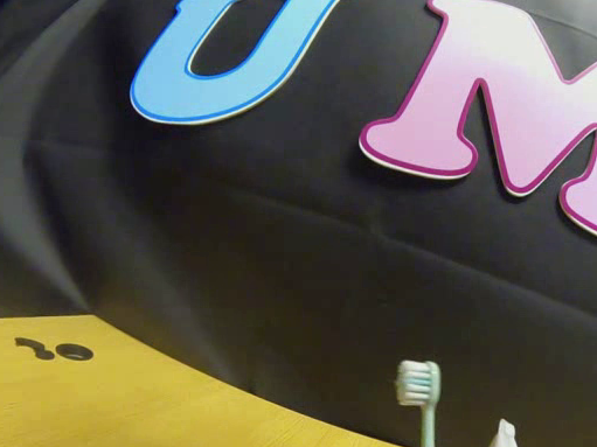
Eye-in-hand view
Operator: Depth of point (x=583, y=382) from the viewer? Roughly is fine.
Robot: around 27 centimeters
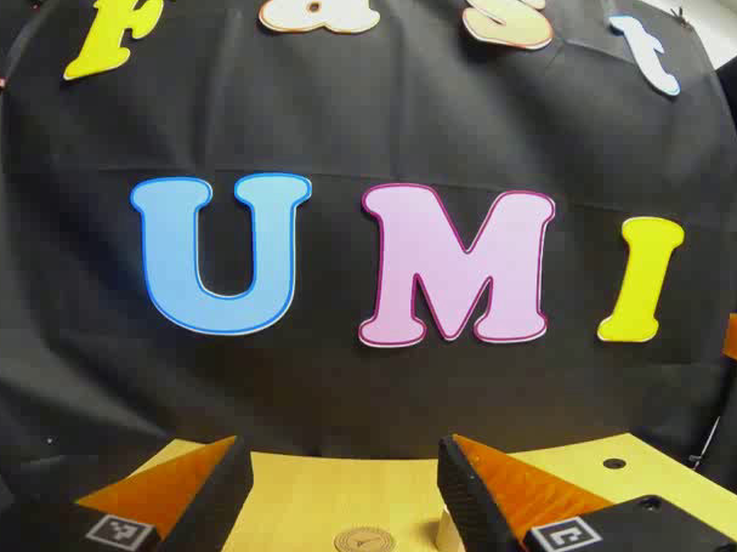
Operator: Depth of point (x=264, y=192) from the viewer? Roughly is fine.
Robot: around 62 centimeters
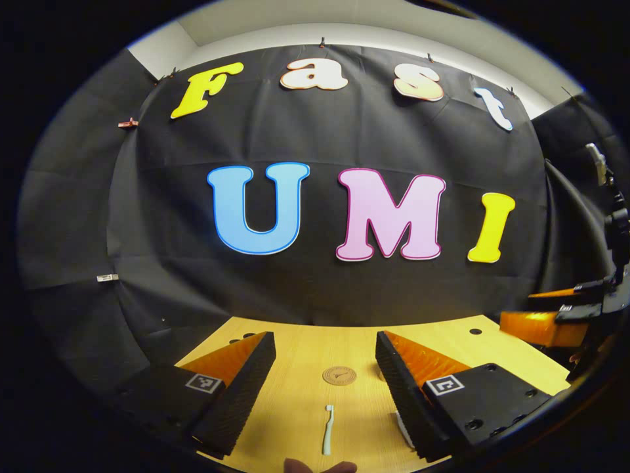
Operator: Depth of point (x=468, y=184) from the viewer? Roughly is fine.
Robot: around 57 centimeters
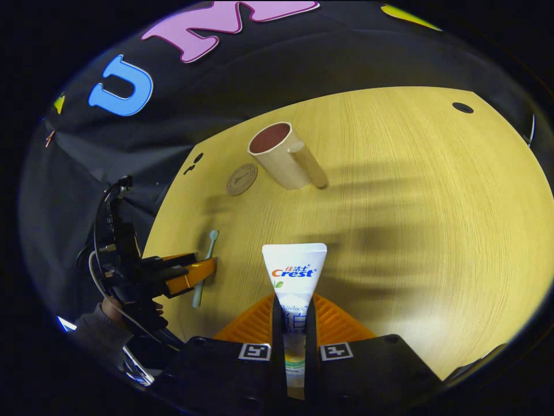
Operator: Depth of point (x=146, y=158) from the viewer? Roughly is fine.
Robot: around 73 centimeters
